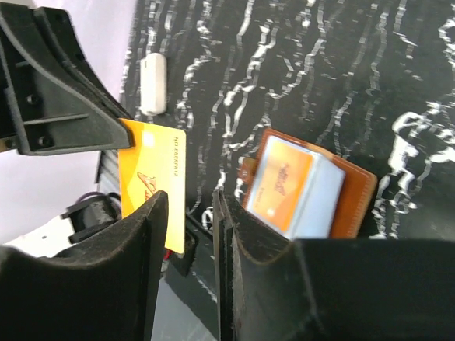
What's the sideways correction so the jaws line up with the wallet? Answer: 5.3 inches right
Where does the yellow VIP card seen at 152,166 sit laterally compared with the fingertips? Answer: 1.0 inches left
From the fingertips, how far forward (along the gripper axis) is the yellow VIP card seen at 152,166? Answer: 1.5 inches
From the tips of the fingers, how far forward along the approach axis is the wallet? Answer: 2.4 inches
